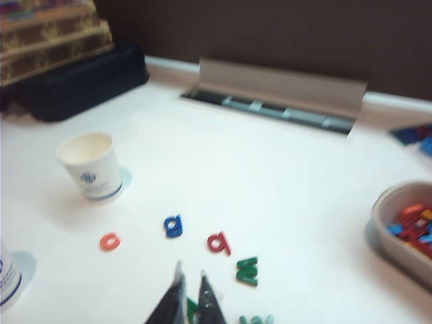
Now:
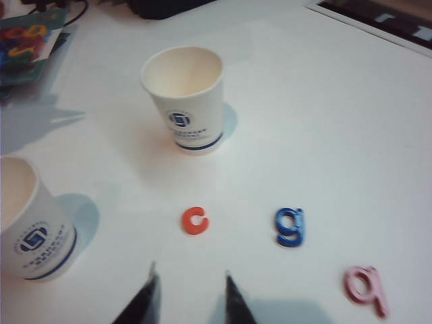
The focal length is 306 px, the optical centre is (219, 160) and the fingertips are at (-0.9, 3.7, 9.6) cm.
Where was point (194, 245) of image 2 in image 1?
[113, 255]
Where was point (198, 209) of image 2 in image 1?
[111, 234]
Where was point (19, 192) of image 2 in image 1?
out of view
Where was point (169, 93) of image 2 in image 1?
[78, 161]
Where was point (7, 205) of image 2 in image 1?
out of view
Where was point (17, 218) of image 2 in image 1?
out of view
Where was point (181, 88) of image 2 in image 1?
[86, 157]
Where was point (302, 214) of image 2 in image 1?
[180, 216]
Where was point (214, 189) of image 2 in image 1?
[121, 219]
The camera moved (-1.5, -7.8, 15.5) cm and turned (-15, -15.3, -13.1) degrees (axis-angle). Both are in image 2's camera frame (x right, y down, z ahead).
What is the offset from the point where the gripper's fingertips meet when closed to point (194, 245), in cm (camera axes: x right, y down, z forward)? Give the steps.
In image 1: (113, 255)
Lens distortion: small
Without the rotation = (113, 255) rotated by (15, 15.3, 13.1) degrees = (192, 154)
Parallax in y = 154 − 245 = -91 px
Pixels from centre = 154 − 160 = -6 px
Depth = (focal length × move down − pixels from centre × move ahead) ÷ parallax = (306 × (-7.8) − (-6) × 15.5) ÷ (-91) = (-2386.8 − (-93)) ÷ (-91) = -2293.8 ÷ (-91) = 25.2 cm
Right of the camera = (x − centre x) × depth ÷ focal length = (194 − 219) × 25.2 ÷ 306 = -2.1 cm
Down from the camera = (y − centre y) × depth ÷ focal length = (245 − 160) × 25.2 ÷ 306 = 7.0 cm
Offset = (right, down, depth) − fingertips = (-2.1, 7.0, 25.2) − (-0.9, 3.7, 9.6) = (-1.2, 3.3, 15.6) cm
If I closed now, would that point be between the fingertips? no
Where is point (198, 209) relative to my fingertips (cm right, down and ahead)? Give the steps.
In image 1: (111, 234)
Lens distortion: small
Without the rotation = (111, 234) rotated by (15, 15.3, 13.1) degrees = (194, 136)
Parallax in y = 136 − 209 = -73 px
Pixels from centre = 136 − 160 = -24 px
Depth = (focal length × move down − pixels from centre × move ahead) ÷ parallax = (306 × (-7.8) − (-24) × 15.5) ÷ (-73) = (-2386.8 − (-372)) ÷ (-73) = -2014.8 ÷ (-73) = 27.6 cm
Right of the camera = (x − centre x) × depth ÷ focal length = (198 − 219) × 27.6 ÷ 306 = -1.9 cm
Down from the camera = (y − centre y) × depth ÷ focal length = (209 − 160) × 27.6 ÷ 306 = 4.4 cm
Offset = (right, down, depth) − fingertips = (-1.9, 4.4, 27.6) − (-0.9, 3.7, 9.6) = (-1.0, 0.7, 18.0) cm
If I closed now, would that point be between the fingertips? no
